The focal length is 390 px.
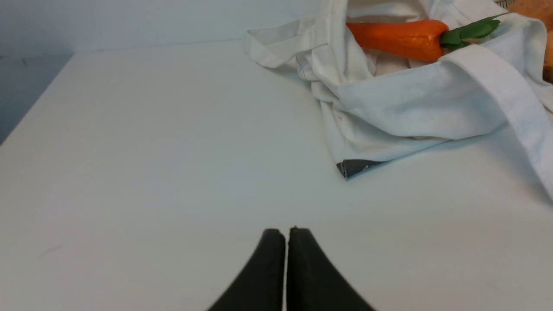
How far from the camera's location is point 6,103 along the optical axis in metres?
0.610

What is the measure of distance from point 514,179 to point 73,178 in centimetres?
37.5

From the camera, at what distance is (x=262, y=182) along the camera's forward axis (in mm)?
331

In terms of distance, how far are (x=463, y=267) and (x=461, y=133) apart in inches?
4.99

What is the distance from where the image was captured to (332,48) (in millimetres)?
349

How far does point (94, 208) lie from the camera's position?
32.1 centimetres

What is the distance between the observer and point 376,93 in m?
0.317

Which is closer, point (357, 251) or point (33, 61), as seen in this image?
point (357, 251)

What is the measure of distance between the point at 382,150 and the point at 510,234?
113mm

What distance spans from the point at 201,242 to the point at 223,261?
0.024 meters

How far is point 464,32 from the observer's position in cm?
36.5

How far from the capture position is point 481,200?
0.993 feet

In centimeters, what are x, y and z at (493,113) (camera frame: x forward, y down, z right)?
(34.4, -4.1, 18.9)

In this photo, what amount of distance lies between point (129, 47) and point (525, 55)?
0.480 meters

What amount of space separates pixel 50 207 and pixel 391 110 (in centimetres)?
29.3

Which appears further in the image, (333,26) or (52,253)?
(333,26)

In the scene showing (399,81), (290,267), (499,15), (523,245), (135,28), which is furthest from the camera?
(135,28)

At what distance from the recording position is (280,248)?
3.95 inches

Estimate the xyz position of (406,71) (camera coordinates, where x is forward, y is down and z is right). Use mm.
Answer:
(311, -71, 101)

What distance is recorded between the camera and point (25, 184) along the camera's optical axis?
0.347 meters

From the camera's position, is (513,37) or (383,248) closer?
(383,248)

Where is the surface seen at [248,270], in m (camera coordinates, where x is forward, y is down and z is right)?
(0.088, 0.025, -0.007)

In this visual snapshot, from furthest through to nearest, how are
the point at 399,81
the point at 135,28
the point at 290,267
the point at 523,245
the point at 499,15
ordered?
the point at 135,28
the point at 499,15
the point at 399,81
the point at 523,245
the point at 290,267
